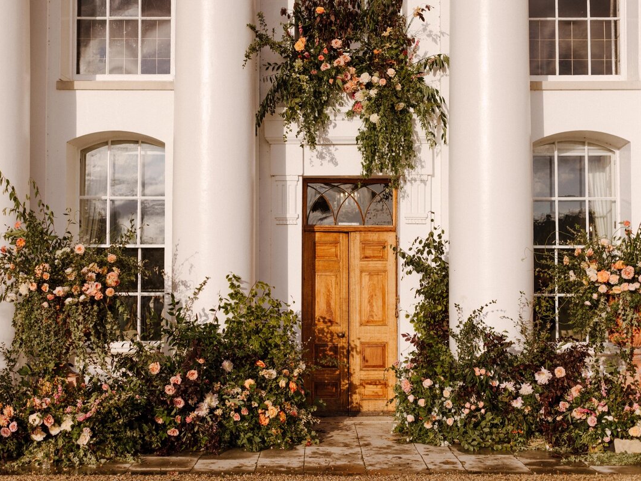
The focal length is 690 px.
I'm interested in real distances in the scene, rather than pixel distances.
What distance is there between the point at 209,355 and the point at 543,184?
178 inches

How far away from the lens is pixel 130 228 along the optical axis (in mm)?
7784

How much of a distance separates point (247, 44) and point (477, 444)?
4.75m

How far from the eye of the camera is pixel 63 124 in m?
8.19

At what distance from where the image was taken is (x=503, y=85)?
282 inches

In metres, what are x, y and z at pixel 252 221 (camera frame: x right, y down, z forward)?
(-0.74, -0.21, 7.49)

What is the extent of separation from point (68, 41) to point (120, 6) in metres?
0.78

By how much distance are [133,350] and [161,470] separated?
2163 mm

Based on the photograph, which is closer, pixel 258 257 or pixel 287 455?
pixel 287 455

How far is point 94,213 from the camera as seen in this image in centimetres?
842

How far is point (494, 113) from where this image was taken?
7147mm

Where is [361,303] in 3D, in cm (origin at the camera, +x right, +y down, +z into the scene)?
(51, 76, 835)

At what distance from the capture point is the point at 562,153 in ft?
27.4

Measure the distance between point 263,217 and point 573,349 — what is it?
147 inches

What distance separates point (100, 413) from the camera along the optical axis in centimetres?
617

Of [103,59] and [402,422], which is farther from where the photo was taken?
[103,59]

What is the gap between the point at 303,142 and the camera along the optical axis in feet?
26.6

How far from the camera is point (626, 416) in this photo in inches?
251

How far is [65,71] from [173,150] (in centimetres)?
193

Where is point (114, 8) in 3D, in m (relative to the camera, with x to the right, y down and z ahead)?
(-2.55, -2.87, 8.52)

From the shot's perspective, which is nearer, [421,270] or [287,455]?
[287,455]
